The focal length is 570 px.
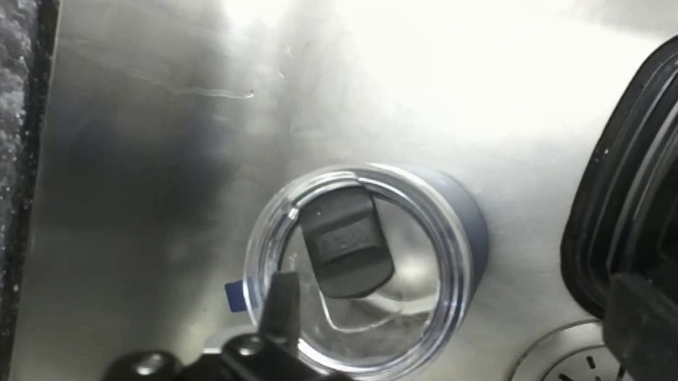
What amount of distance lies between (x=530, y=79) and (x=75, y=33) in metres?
0.222

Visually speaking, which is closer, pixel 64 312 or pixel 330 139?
pixel 64 312

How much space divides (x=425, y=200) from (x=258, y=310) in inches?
3.28

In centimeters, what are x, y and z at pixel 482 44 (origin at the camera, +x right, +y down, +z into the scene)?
(7.8, -7.9, 31.2)

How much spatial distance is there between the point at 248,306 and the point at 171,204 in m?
0.143

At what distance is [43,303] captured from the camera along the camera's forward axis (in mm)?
273

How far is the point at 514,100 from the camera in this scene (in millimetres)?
307

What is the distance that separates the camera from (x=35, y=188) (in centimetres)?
25.0

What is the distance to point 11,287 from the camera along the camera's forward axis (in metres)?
0.251

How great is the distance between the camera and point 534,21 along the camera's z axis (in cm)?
30.2

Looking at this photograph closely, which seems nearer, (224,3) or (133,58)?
(133,58)

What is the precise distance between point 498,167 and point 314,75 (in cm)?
12.3

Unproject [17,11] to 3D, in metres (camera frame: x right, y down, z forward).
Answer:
(-0.127, -0.071, 0.232)

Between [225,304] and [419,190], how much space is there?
20.1 centimetres

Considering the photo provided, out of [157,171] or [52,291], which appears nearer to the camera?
[52,291]

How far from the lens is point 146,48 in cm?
30.0

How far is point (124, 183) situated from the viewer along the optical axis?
1.018 feet

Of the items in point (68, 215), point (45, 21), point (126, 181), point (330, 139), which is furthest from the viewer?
point (330, 139)

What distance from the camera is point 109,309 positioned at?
0.324 meters

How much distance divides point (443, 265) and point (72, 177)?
178mm

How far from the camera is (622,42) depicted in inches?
11.29

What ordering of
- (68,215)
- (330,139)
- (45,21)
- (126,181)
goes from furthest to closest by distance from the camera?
(330,139)
(126,181)
(68,215)
(45,21)

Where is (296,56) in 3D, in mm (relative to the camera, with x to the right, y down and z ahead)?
(-26, -81, 349)
